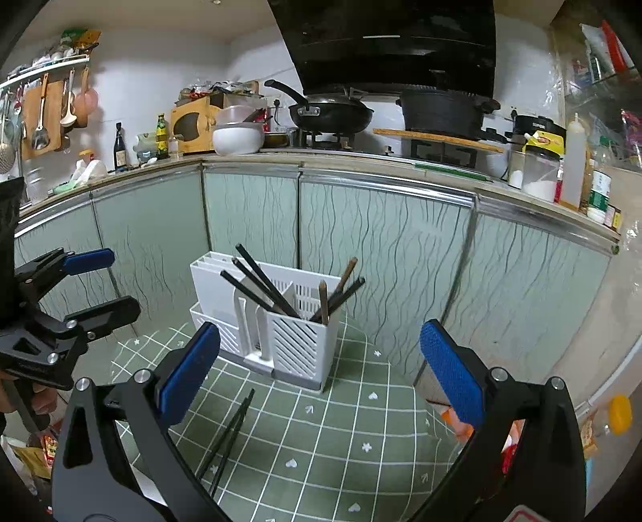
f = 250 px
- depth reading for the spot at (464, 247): 48.6 cm.
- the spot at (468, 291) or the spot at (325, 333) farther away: The spot at (468, 291).
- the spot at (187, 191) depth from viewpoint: 80.9 cm.
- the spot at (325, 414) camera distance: 32.8 cm.
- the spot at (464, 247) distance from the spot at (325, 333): 39.0 cm.
